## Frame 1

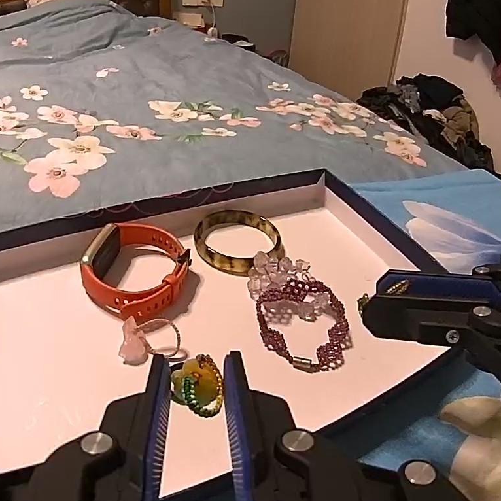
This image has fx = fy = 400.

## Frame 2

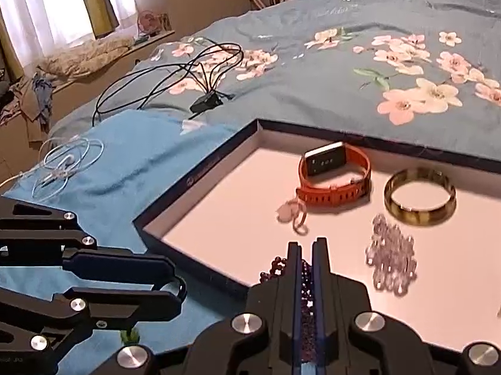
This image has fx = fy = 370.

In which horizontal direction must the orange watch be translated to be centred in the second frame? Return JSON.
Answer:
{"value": "left"}
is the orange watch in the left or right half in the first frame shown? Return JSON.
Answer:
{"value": "left"}
